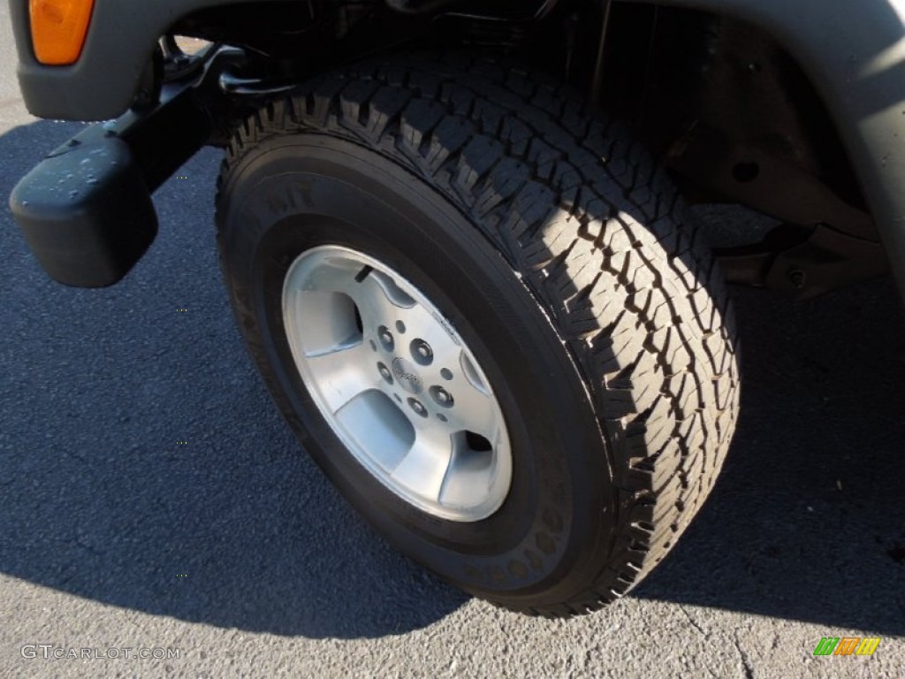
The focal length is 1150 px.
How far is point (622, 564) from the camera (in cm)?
149.7
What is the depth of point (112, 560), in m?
1.860
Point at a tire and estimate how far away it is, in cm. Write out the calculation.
Pixel: (505, 296)
Edge pixels: (307, 83), (665, 554)
Size in pixels = √((665 − 307)² + (554 − 83)²) = 592 px
True size ≈ 74.0 cm
Depth = focal length × true size ÷ size in pixels = 1150 × 74.0 ÷ 592 = 143.8 cm
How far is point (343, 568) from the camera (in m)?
1.828
